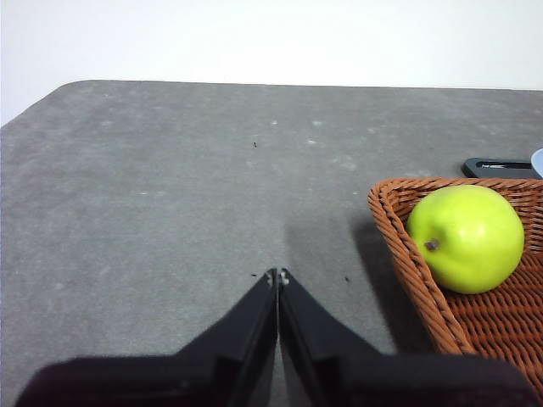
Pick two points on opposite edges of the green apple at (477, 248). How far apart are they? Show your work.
True span ≈ 7.1 cm
Edges: (443, 187), (497, 285)
Span in the image = √((497 - 443)² + (285 - 187)²) = 112 px
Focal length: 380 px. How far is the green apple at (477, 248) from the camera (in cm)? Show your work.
Depth = focal length · true span / span in the image = 380 · 7.1 / 112 = 24.1 cm
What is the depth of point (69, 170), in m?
0.43
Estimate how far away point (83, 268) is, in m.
0.30
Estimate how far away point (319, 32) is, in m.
0.71
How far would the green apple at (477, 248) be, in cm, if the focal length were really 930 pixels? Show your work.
Depth = focal length · true span / span in the image = 930 · 7.1 / 112 = 59.0 cm
